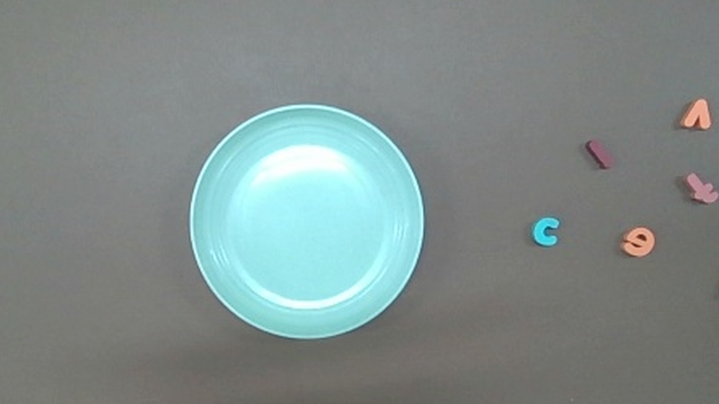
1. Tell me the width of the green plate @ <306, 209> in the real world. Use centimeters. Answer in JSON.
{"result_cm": 19.6}
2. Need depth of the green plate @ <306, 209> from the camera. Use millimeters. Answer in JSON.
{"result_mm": 548}
